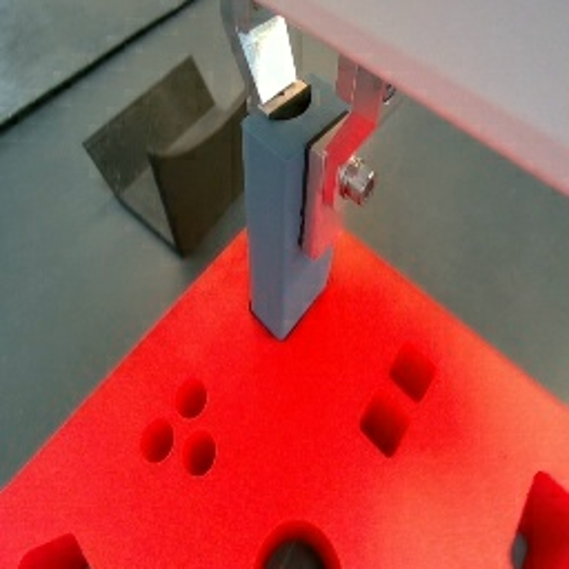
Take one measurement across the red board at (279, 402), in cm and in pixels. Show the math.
Physical size ≈ 21.9 cm
Edge pixels: (87, 402), (556, 402)
Apparent size = 556 - 87 = 469 px
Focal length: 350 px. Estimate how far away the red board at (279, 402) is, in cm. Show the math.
Distance = focal length × physical size / apparent size = 350 × 21.9 / 469 = 16.3 cm
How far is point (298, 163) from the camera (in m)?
0.124
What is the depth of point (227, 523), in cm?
14.0
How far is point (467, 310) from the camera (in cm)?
23.9
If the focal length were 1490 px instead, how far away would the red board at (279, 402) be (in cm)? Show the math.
Distance = focal length × physical size / apparent size = 1490 × 21.9 / 469 = 69.6 cm
